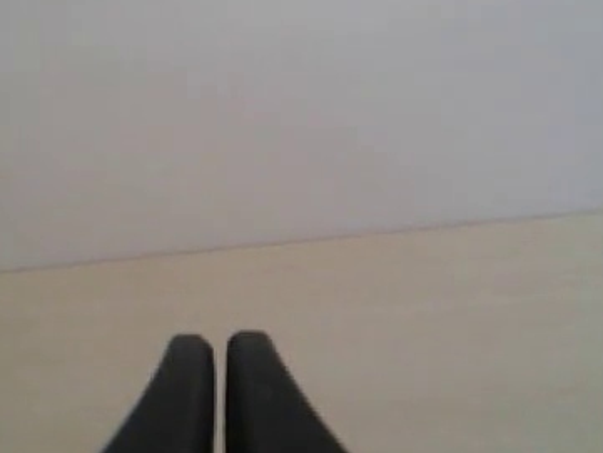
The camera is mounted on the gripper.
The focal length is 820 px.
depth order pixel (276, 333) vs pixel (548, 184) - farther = pixel (548, 184)
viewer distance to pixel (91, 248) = 70.7 cm
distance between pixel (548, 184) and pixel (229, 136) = 26.5 cm
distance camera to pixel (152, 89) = 64.2 cm
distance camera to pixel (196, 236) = 70.7 cm
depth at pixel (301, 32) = 62.7 cm
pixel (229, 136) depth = 66.5 cm
